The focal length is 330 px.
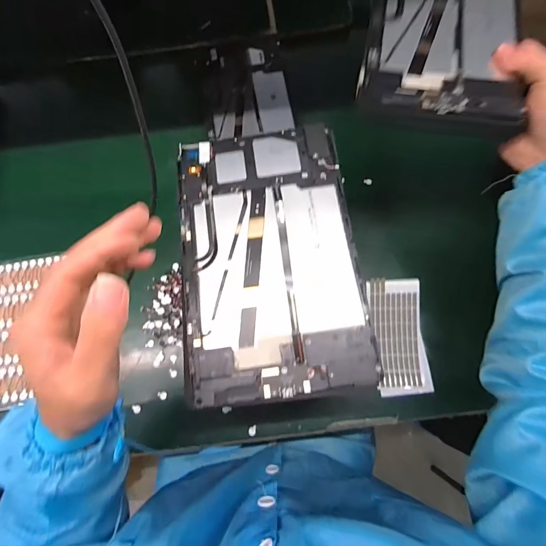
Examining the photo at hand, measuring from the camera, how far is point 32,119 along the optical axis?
0.772 meters

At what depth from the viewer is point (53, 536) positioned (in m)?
0.268

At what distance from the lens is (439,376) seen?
551mm

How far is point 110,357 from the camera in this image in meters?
0.186

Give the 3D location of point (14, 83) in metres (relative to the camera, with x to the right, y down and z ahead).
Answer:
(-0.547, -0.401, 0.696)

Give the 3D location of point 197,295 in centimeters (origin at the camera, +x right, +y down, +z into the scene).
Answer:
(-6.4, 1.9, 27.7)

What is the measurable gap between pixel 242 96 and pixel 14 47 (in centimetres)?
50.3

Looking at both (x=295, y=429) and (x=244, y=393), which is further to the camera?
(x=295, y=429)

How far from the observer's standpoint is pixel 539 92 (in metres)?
0.295

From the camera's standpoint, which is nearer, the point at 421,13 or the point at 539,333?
the point at 539,333

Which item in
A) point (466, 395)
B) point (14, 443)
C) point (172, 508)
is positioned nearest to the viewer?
point (14, 443)

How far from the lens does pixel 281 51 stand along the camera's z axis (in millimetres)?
596

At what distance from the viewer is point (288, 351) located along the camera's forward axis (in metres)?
0.259

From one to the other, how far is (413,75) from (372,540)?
1.344 feet

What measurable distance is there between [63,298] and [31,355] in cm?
3.7

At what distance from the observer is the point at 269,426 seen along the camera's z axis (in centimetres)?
43.8

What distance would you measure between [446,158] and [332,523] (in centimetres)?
51.4

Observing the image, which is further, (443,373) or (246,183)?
(443,373)

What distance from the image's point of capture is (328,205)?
0.295 metres

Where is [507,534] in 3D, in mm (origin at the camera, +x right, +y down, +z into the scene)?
(165, 185, 232)

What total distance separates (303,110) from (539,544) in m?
0.571

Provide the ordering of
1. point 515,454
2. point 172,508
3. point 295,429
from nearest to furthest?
point 515,454 → point 172,508 → point 295,429

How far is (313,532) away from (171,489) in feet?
0.692
